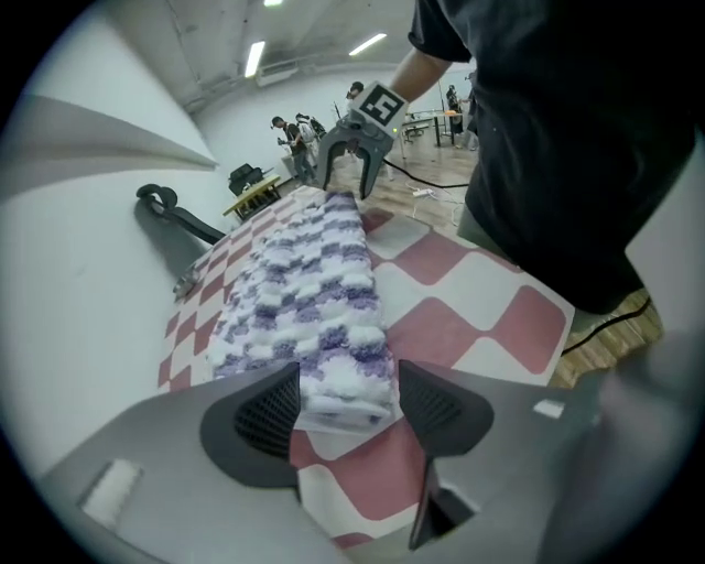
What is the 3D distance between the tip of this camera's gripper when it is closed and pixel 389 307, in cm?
7.8

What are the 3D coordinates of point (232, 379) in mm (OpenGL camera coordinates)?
(-52, -43, -56)

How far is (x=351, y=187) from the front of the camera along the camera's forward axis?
260.8 centimetres

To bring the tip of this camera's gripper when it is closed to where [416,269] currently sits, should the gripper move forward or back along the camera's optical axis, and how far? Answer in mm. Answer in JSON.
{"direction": "forward", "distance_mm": 88}

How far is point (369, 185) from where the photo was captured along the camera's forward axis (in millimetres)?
285

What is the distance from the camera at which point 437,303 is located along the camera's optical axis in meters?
0.163

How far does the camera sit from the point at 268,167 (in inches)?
151.89

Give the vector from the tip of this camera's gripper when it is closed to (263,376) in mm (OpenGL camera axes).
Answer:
(-49, 9, 45)

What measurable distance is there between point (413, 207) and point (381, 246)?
1.773 metres

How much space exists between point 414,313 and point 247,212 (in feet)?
7.707

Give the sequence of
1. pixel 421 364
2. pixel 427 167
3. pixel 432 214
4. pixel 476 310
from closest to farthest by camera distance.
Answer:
1. pixel 421 364
2. pixel 476 310
3. pixel 432 214
4. pixel 427 167

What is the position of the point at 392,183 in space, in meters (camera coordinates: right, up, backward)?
(0.604, 1.453, -2.252)

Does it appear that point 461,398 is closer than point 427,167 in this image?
Yes

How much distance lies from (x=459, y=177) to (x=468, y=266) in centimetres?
259.6

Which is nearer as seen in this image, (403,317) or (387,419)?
(387,419)

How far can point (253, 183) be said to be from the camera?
2047mm

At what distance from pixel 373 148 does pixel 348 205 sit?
0.116 meters

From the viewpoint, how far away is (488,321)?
0.134m

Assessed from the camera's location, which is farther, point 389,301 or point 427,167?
point 427,167

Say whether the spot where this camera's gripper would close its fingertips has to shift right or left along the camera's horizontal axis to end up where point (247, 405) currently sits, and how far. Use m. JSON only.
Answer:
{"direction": "left", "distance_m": 0.044}

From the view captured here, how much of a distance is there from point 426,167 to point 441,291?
307.0cm

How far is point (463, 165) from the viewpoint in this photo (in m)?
2.091

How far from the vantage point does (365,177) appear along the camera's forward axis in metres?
0.279

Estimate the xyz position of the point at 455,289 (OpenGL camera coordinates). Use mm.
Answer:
(114, -10, -166)

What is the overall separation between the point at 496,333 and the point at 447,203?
76.92 inches

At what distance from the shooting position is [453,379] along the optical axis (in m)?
0.057

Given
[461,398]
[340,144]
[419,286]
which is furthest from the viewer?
[340,144]
